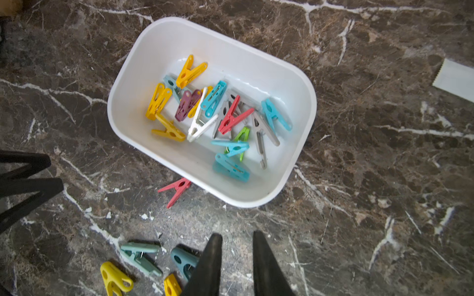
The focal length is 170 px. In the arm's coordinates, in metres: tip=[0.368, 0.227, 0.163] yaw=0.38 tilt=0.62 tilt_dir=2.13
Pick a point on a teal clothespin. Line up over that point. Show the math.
Teal clothespin: at (132, 250)
Where the gripper would land: (247, 209)
Error right in the picture ≈ -0.173 m
Error up in the picture ≈ -0.070 m
Picture right, in the arm's axes = (cos(yaw), sin(yaw)) = (cos(0.38), sin(0.38)) = (0.929, 0.371)
Picture up, in the arm's axes = (-sin(yaw), cos(yaw)) = (-0.371, 0.929)
Move = error right * picture right + error up * picture up = -0.173 * (0.929, 0.371) + (-0.070) * (-0.371, 0.929) = (-0.135, -0.129) m
Target = tip + move = (0.368, 0.227) + (-0.135, -0.129) = (0.233, 0.098) m
Distance to move = sqrt((-0.135)^2 + (-0.129)^2) = 0.187 m
Already lined up (within 0.02 m)? 0.187 >= 0.02, so no
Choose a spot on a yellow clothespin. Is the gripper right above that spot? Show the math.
Yellow clothespin: at (114, 278)
Where the gripper would land: (247, 209)
Error right in the picture ≈ -0.200 m
Error up in the picture ≈ -0.107 m
Picture right, in the arm's axes = (cos(yaw), sin(yaw)) = (cos(0.38), sin(0.38)) = (0.929, 0.371)
Picture up, in the arm's axes = (-sin(yaw), cos(yaw)) = (-0.371, 0.929)
Move = error right * picture right + error up * picture up = -0.200 * (0.929, 0.371) + (-0.107) * (-0.371, 0.929) = (-0.146, -0.174) m
Target = tip + move = (0.368, 0.227) + (-0.146, -0.174) = (0.222, 0.053) m
Distance to move = sqrt((-0.146)^2 + (-0.174)^2) = 0.227 m
Lined up (within 0.02 m)? 0.227 >= 0.02, so no
